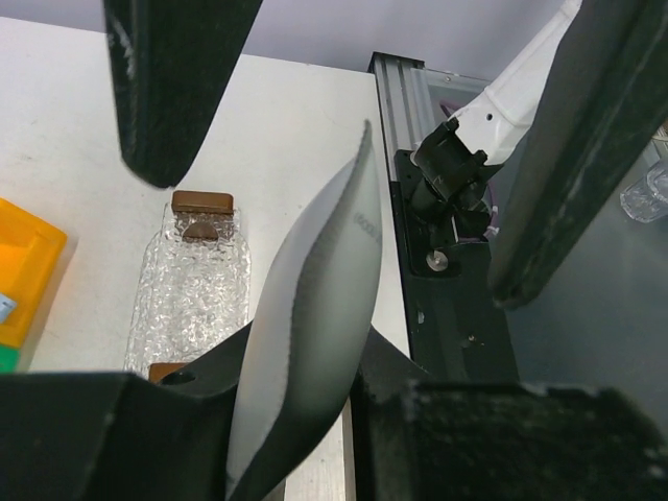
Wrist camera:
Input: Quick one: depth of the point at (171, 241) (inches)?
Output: 18.5 in
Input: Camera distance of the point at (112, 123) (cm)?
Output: 52.2 cm
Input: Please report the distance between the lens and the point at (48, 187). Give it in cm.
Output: 46.6 cm
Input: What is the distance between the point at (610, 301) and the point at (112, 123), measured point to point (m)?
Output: 0.720 m
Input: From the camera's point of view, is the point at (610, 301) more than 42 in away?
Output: no
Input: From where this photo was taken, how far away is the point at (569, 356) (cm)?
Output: 52.4 cm
